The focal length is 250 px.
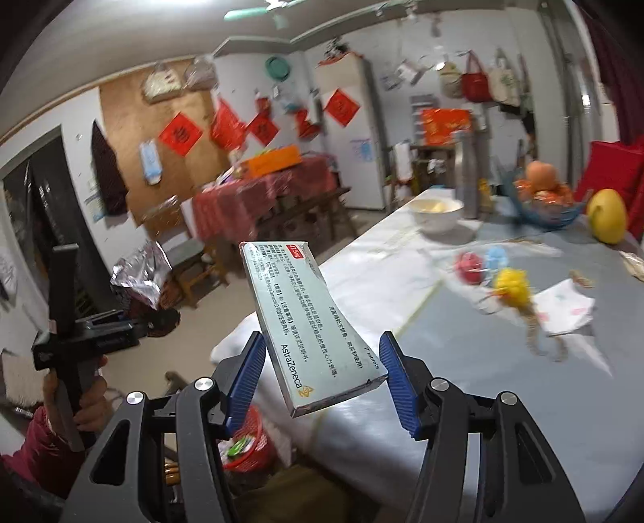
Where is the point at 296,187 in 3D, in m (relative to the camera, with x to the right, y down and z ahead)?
(-0.195, -0.630, 1.716)

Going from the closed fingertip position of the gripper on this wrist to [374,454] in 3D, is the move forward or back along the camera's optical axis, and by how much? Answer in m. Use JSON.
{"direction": "forward", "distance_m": 0.043}

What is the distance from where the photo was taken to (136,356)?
1391 millimetres

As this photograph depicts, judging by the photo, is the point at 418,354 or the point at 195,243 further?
the point at 195,243

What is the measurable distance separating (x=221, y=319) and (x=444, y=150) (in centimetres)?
221.1

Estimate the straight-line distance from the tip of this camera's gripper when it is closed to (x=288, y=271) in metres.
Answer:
0.053

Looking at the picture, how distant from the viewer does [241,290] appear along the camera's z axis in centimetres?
186.6

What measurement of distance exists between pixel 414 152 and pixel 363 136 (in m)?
0.571

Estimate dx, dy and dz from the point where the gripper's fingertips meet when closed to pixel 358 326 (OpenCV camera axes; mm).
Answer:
(43, 29, 178)

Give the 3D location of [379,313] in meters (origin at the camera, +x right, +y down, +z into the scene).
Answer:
(0.074, 0.052, 0.320)

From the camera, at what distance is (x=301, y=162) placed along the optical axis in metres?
1.748

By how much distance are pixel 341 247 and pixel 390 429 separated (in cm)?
196.3

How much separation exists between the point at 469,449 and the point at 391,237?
1.388 ft

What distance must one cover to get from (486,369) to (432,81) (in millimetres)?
2622

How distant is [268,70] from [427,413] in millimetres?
3275

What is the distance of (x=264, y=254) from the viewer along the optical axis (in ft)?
0.533

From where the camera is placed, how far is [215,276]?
85.41 inches

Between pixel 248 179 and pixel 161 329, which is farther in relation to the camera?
pixel 248 179

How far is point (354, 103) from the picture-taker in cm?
203.8

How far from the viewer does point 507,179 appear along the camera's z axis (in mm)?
433

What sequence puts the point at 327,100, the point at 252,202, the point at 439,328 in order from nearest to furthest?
the point at 439,328
the point at 252,202
the point at 327,100

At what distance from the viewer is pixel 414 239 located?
0.473 metres

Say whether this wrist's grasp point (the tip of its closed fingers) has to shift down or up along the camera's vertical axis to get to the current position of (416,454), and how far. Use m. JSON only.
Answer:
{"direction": "down", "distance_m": 0.115}

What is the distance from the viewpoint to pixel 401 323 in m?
0.295

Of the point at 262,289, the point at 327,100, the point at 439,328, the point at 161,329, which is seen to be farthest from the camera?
the point at 327,100

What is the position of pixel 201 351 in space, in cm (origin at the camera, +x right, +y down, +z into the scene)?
(-76.0, 47.3, 135.2)

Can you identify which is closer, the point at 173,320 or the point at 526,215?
the point at 173,320
